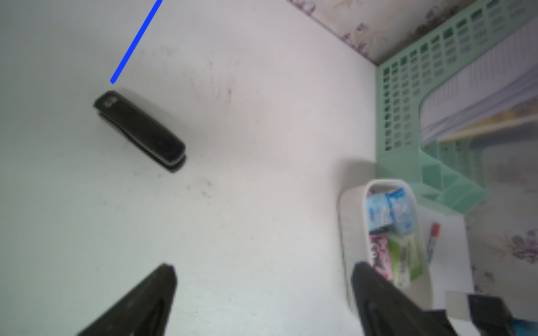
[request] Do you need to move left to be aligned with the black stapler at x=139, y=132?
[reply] Yep.
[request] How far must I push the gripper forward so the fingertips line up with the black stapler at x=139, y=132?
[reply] Approximately 5.4in.
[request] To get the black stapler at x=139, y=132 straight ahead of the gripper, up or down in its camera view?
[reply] Up.
